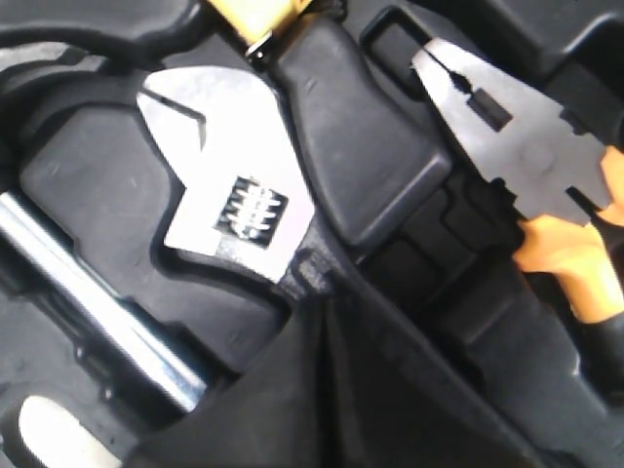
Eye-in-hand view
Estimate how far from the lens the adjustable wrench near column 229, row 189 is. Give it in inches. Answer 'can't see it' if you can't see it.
5.0
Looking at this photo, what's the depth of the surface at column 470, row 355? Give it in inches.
5.0
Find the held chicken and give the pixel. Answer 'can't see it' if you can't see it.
can't see it
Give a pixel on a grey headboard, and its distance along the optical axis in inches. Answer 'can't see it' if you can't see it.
can't see it
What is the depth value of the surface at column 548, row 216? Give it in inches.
5.0
